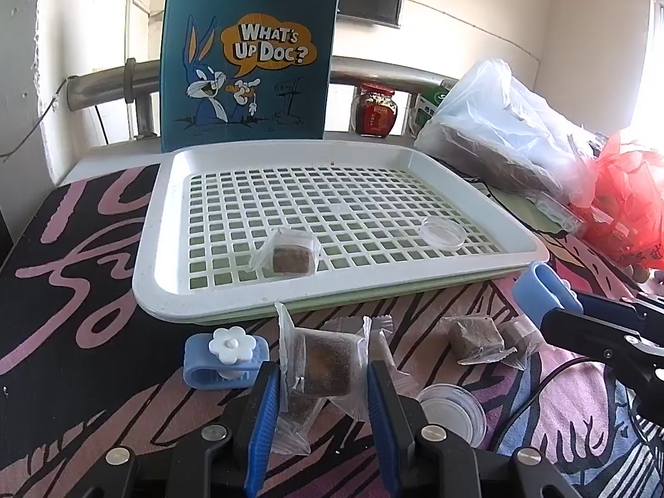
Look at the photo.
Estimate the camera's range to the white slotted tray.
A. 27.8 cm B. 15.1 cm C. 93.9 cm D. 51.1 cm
A
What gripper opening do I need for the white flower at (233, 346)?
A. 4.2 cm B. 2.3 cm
B
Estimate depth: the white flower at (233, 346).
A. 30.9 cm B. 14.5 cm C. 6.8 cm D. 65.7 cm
B
